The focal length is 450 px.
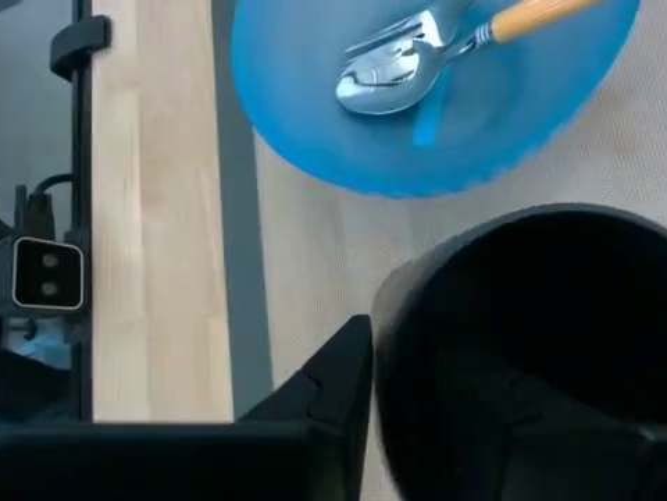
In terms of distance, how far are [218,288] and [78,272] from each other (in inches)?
4.07

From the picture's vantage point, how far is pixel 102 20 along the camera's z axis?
34.8 centimetres

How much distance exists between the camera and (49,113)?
1713mm

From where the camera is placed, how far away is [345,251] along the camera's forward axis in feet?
0.810

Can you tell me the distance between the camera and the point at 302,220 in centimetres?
26.0

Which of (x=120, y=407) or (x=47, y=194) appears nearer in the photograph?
(x=120, y=407)

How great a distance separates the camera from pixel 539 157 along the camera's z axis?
0.219 meters

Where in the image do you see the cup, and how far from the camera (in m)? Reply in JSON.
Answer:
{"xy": [569, 350], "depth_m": 0.128}

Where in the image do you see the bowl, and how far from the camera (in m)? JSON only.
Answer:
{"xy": [430, 112], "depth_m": 0.242}

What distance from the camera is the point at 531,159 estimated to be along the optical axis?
220 mm

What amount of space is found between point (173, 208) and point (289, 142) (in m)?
0.124

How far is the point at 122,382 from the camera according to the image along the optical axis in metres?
0.284

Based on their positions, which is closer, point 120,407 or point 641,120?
point 641,120

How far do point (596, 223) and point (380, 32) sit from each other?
182mm

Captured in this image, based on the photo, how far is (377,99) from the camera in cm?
24.0

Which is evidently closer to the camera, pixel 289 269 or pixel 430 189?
pixel 430 189

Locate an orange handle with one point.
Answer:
(534, 16)

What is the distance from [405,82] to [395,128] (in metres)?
0.025

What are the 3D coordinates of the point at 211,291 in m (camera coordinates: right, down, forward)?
(-0.073, 0.025, 0.274)

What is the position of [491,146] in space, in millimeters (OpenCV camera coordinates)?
(74, -49, 210)
